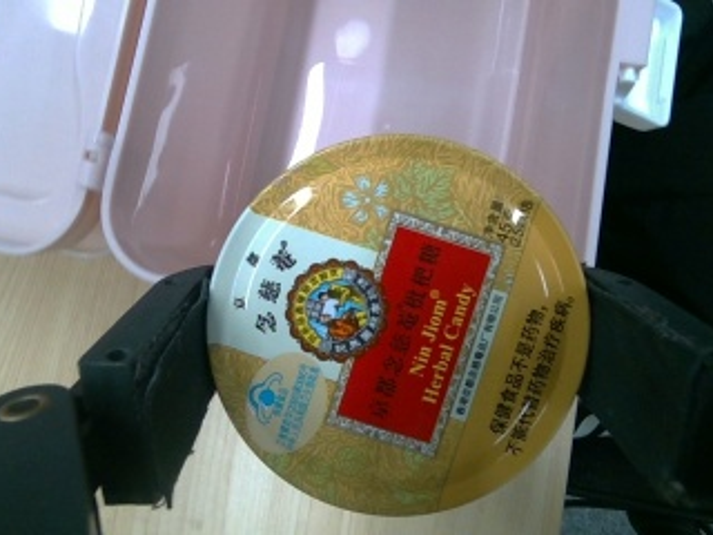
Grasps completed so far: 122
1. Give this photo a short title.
Herbal candy tin in a gripper
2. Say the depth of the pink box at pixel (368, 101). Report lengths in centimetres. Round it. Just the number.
29
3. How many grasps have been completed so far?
So far, 122 grasps have been completed.
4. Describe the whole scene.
A round gold tin with a red label and Chinese writing is held between two black gripper jaws. Behind it, an empty-looking pink plastic box lies open on a light wooden surface. The area at the right side is dark.
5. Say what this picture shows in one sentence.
A black gripper holds a round gold tin of Nin Jiom Herbal Candy in front of an open pink plastic box.
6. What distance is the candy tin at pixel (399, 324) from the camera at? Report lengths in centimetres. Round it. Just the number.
8
